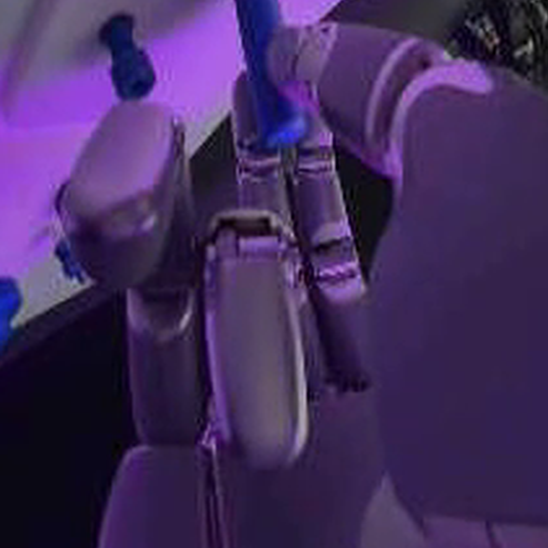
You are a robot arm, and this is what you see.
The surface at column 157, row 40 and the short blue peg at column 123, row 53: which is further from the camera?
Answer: The surface at column 157, row 40 is the more distant one.
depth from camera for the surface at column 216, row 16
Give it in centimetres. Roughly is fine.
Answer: That's 13 centimetres.
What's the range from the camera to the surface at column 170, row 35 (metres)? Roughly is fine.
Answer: Somewhere near 0.12 metres.
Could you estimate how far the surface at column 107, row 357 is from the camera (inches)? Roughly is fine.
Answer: Maybe 17 inches.
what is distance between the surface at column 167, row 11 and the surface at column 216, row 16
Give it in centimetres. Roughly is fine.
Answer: Looks like 3 centimetres.
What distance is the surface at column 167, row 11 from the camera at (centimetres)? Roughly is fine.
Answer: The depth is 11 centimetres.
